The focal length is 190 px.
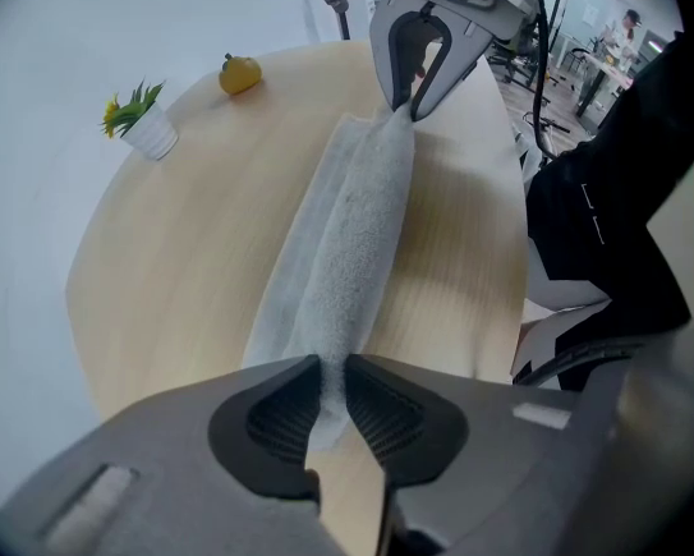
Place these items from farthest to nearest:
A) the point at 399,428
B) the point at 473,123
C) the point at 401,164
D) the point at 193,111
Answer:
the point at 193,111, the point at 473,123, the point at 401,164, the point at 399,428

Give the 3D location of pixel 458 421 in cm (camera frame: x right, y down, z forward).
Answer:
(3.4, 4.3, 4.8)

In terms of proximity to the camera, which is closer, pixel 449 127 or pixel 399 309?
pixel 399 309

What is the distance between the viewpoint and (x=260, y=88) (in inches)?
10.40

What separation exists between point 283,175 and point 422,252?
0.160 m

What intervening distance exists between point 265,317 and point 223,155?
0.814 ft

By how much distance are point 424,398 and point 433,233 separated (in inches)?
4.88

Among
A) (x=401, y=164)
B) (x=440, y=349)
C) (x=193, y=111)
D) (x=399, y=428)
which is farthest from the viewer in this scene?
(x=193, y=111)

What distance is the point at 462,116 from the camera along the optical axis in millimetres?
177

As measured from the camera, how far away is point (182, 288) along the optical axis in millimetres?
166

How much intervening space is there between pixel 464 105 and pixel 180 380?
0.470m

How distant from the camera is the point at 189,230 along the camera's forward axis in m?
0.185

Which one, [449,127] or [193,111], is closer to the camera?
[449,127]

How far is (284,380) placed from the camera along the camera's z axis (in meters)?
0.077

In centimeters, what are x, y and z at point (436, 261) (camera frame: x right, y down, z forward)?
(6.9, -1.2, 14.3)

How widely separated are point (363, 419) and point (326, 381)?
0.103ft

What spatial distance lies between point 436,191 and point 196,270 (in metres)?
0.251

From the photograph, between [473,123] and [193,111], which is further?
[193,111]

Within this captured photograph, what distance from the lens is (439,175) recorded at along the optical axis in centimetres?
16.0

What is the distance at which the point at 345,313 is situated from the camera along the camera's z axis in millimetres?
123

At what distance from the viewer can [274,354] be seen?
14.8 centimetres

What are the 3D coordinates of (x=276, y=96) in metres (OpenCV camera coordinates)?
(-0.116, -0.318, 0.241)

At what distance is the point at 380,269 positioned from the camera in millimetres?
134
